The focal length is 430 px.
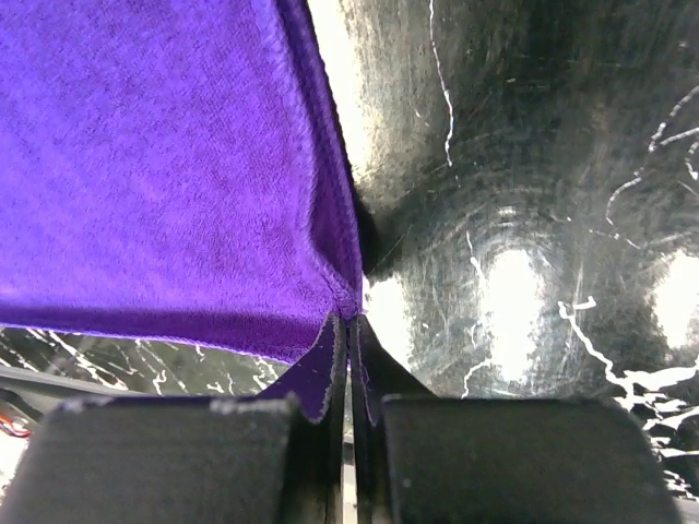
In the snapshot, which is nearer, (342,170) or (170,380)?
(342,170)

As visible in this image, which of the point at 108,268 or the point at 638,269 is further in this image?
the point at 108,268

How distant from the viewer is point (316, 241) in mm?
131

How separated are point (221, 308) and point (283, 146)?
0.081m

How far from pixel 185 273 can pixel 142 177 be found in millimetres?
41

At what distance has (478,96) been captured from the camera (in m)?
0.099

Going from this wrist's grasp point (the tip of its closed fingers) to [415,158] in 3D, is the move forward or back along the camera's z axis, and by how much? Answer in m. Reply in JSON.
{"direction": "back", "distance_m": 0.034}

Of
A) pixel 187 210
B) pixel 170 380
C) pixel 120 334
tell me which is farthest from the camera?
pixel 170 380

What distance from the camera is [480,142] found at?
0.107 m

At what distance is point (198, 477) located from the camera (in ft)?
0.100

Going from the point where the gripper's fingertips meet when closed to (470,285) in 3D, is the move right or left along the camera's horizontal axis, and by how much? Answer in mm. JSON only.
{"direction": "right", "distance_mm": 40}

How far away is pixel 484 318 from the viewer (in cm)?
14.8

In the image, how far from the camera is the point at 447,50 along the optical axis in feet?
0.310

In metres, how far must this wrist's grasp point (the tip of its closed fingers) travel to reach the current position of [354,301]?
0.010

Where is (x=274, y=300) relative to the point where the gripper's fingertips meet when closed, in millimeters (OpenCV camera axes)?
(-27, -7, 9)

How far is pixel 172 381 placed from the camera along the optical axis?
26.9 centimetres

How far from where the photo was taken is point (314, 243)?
0.132 meters

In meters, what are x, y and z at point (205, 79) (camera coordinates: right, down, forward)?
(-0.039, -0.049, 0.111)

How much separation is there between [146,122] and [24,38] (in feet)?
0.127

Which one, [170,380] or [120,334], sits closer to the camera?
[120,334]

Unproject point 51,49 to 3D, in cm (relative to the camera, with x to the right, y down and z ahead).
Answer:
(-8.5, -6.1, 11.9)

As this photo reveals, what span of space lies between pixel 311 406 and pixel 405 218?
2.84 inches

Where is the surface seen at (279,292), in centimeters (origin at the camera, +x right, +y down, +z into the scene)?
(-2.7, 0.9, 15.4)

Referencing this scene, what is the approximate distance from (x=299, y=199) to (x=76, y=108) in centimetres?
7.4

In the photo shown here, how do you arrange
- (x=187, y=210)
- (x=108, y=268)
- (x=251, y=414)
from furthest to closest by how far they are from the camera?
(x=108, y=268), (x=187, y=210), (x=251, y=414)

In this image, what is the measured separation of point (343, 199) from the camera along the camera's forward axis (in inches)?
4.91
